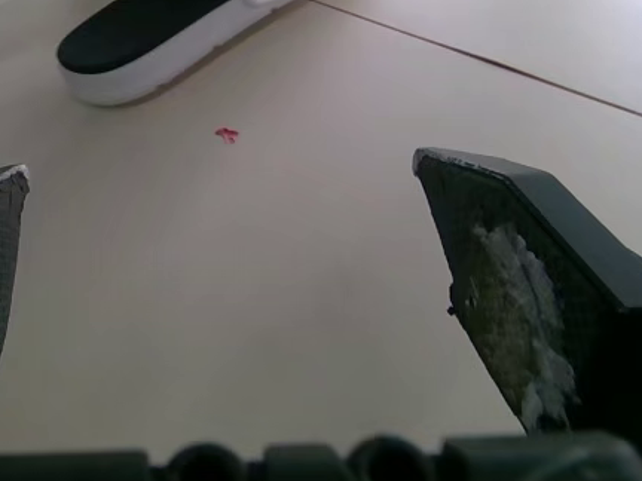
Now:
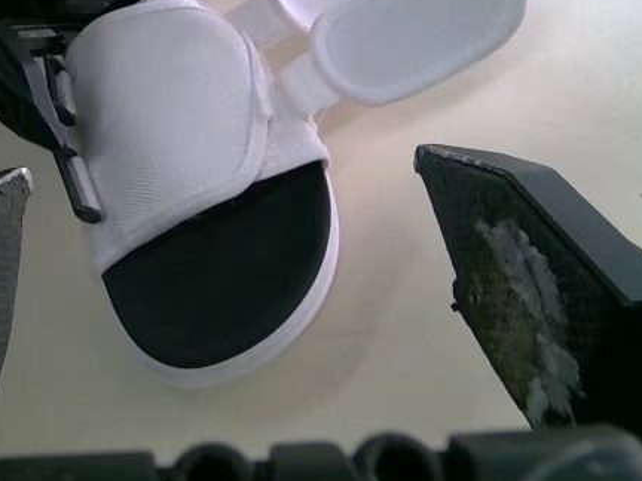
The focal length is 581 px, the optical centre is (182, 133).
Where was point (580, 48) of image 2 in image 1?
[375, 118]
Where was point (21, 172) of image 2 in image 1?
on the gripper
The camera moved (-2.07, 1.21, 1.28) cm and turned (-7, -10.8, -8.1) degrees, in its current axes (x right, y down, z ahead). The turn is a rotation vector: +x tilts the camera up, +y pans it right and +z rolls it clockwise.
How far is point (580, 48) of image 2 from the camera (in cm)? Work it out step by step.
In image 1: (375, 118)
Lens distortion: too large to triangulate
Estimated depth: about 22.2 cm
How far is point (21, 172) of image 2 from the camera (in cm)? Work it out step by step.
In image 1: it moves with the camera, so can't triangulate
Estimated depth: about 10.3 cm
